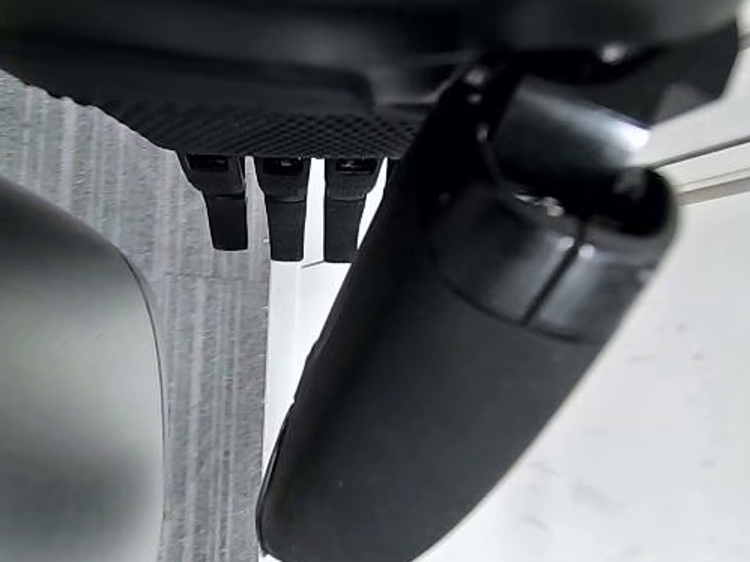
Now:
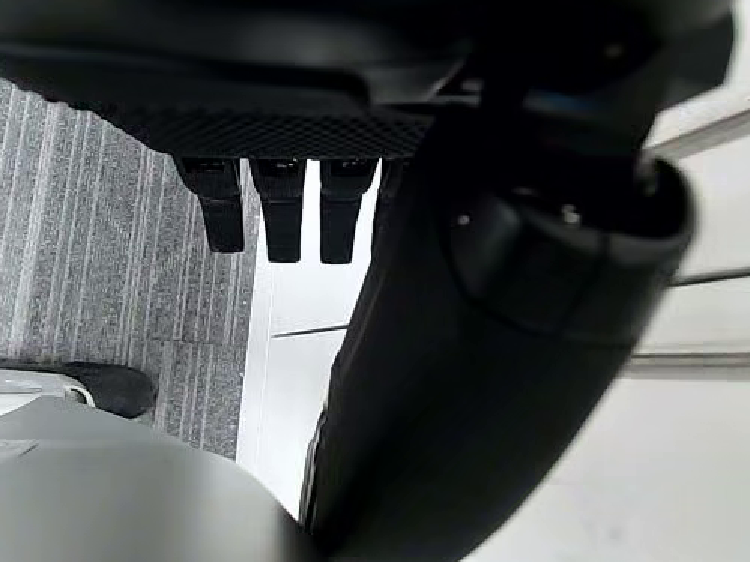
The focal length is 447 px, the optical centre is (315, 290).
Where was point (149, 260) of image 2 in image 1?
[177, 200]
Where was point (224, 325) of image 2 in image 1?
[249, 264]
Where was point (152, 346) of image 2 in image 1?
[183, 282]
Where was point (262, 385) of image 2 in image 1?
[294, 313]
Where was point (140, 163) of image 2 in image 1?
hidden
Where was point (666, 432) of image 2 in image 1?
[717, 249]
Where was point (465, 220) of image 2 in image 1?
on the gripper
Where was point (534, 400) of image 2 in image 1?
on the gripper
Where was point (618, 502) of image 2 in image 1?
[679, 307]
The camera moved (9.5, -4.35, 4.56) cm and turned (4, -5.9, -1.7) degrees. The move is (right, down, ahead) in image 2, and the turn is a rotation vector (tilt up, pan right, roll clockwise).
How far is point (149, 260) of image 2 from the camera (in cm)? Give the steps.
In image 1: (177, 200)
Lens distortion: small
With the camera's turn undone = (177, 200) rotated by (-4, 5.9, 1.7) degrees = (229, 231)
Shift in x = 229 - 149 = 80 px
Pixels from centre = 229 - 315 = -86 px
Depth = (focal length * move right - pixels from centre * move ahead) / shift = (447 * 9.5 - (-86) * 4.56) / 80 = (4246.5 - (-392.16)) / 80 = 4638.66 / 80 = 58.0 cm
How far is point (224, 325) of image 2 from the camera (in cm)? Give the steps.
In image 1: (249, 264)
Lens distortion: small
With the camera's turn undone = (249, 264) rotated by (-4, 5.9, 1.7) degrees = (296, 294)
Shift in x = 296 - 224 = 72 px
Pixels from centre = 296 - 315 = -19 px
Depth = (focal length * move right - pixels from centre * move ahead) / shift = (447 * 9.5 - (-19) * 4.56) / 72 = (4246.5 - (-86.64)) / 72 = 4333.14 / 72 = 60.2 cm
